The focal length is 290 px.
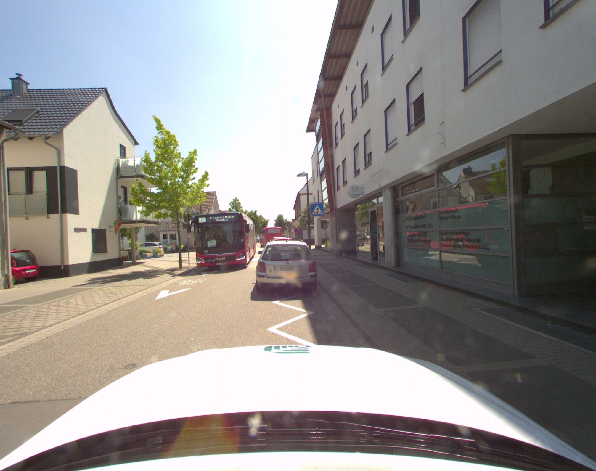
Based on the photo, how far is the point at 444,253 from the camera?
314 inches

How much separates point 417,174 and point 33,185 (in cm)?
2112

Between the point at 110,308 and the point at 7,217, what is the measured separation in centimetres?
787

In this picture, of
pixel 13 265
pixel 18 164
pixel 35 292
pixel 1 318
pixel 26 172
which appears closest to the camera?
pixel 1 318

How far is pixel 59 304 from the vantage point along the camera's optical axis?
24.2ft

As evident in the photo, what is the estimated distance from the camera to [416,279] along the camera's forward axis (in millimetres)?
8854

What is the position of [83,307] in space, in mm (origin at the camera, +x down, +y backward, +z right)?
(1765, -6828, -5328)

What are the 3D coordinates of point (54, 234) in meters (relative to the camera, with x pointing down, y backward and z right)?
(-0.04, -13.29, -11.81)

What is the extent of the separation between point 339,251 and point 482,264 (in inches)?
514

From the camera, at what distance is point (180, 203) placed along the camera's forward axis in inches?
601

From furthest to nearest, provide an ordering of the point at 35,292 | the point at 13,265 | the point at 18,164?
the point at 18,164
the point at 13,265
the point at 35,292

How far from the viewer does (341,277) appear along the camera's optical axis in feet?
33.9

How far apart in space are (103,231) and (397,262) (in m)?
16.3

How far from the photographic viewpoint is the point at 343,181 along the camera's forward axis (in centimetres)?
1746

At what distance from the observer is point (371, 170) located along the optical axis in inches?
483

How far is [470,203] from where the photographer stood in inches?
271

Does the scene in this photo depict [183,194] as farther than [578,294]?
Yes

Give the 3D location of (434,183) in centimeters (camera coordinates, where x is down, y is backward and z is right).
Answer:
(-145, -829, 380)

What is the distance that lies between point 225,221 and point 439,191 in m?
9.94

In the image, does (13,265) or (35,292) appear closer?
(35,292)

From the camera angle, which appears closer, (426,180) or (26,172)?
(426,180)

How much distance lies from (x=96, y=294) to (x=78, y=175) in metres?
9.14

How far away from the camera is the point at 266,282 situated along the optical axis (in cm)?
730
